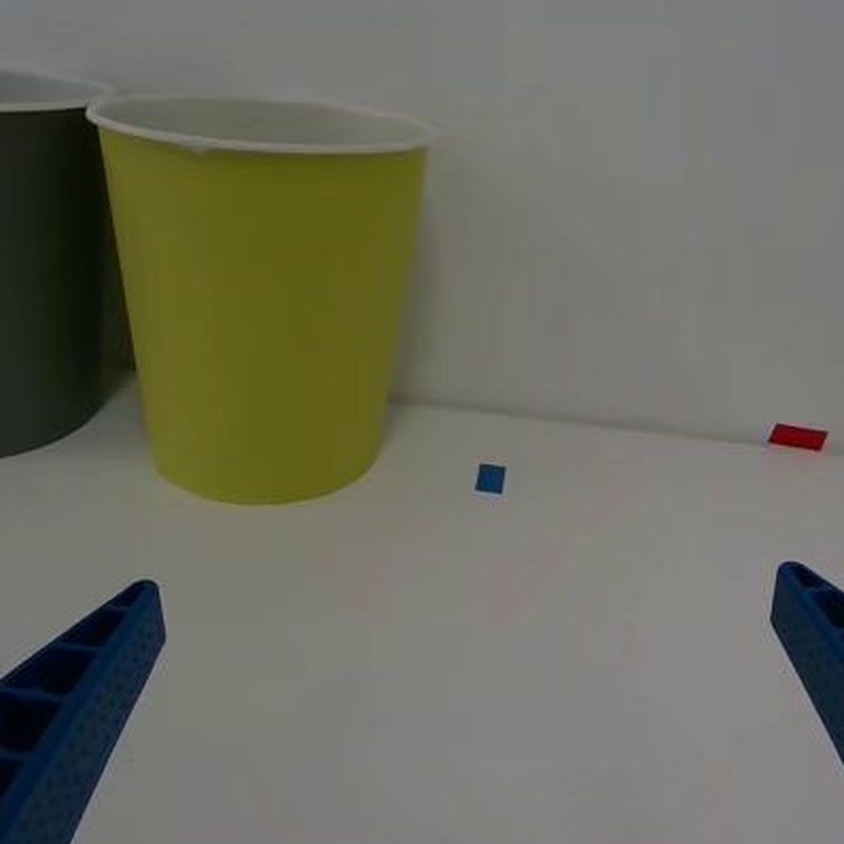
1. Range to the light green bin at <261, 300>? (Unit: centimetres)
46.5cm
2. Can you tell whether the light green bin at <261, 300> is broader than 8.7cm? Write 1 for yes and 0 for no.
1
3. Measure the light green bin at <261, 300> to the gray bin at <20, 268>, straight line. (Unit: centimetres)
17.1cm
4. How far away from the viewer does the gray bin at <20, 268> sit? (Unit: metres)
0.513m
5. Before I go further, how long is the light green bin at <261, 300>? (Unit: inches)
11.0in
